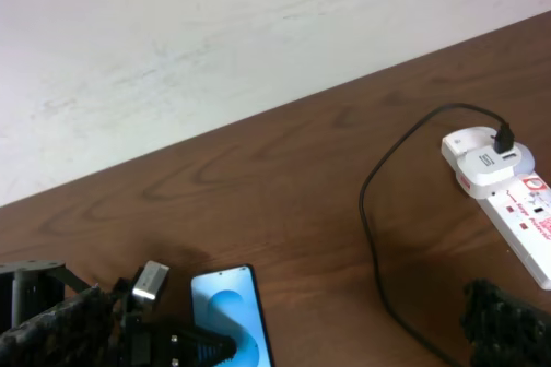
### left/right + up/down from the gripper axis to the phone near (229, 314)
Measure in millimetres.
The gripper should go 59 mm to the left and 221 mm down.

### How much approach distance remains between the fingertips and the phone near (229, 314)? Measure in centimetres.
I'd say 23.7 cm.

